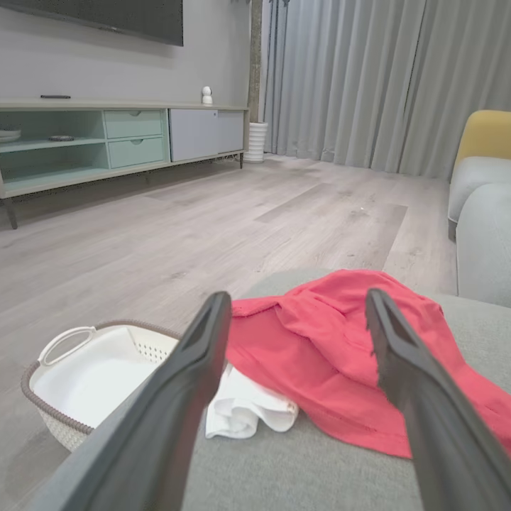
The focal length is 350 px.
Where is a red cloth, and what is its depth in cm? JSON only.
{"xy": [300, 339], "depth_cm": 28.8}
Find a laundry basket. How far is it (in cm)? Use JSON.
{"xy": [77, 385], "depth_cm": 62.9}
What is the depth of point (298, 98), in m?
3.772
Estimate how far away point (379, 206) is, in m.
2.360
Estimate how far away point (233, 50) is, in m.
3.174
